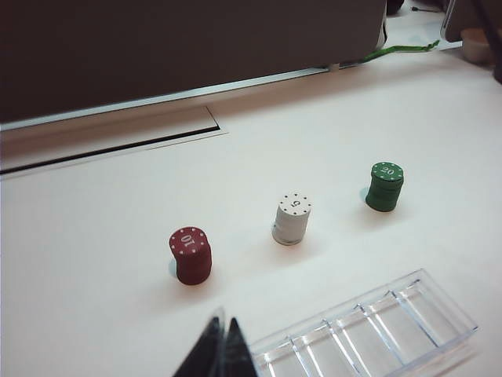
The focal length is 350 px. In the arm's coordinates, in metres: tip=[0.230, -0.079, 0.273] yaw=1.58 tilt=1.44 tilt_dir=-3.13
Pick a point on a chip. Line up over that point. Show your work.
Chip: pixel (387, 170)
Going straight down, the gripper lands: below the picture
Error right in the picture ≈ 0.163 m
Error up in the picture ≈ 0.329 m
Picture right, in the arm's axes = (cos(yaw), sin(yaw)) = (cos(1.58), sin(1.58)) = (-0.009, 1.000)
Picture up, in the arm's axes = (-sin(yaw), cos(yaw)) = (-1.000, -0.009)
Move = error right · picture right + error up · picture up = 0.163 · (-0.009, 1.000) + 0.329 · (-1.000, -0.009) = (-0.330, 0.160) m
New position = tip + move = (0.230, -0.079) + (-0.330, 0.160) = (-0.100, 0.081) m
Distance to move = √((-0.330)² + 0.160²) = 0.367 m
Already lined up (within 0.02 m)? 0.367 ≥ 0.02, so no
